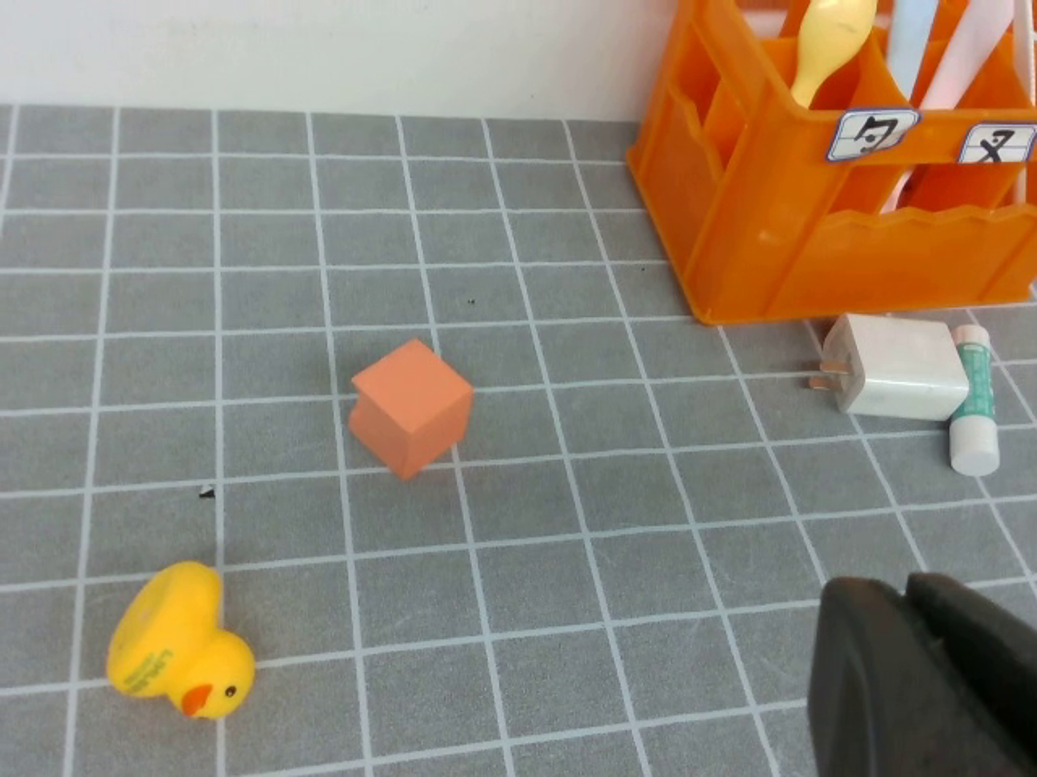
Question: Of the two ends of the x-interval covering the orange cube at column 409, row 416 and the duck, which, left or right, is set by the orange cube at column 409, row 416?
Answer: right

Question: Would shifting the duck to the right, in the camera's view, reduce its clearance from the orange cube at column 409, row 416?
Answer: yes

